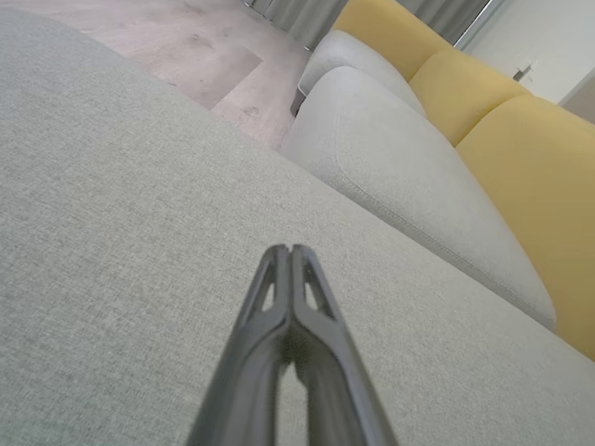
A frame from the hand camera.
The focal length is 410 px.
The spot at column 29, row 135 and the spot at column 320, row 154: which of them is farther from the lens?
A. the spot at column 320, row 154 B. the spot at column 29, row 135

A

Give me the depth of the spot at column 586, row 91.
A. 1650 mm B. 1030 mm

A

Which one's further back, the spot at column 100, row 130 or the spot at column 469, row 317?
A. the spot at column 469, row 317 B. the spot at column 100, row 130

A

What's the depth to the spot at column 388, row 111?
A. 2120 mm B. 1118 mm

B

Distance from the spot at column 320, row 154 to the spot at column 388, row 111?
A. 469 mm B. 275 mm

A

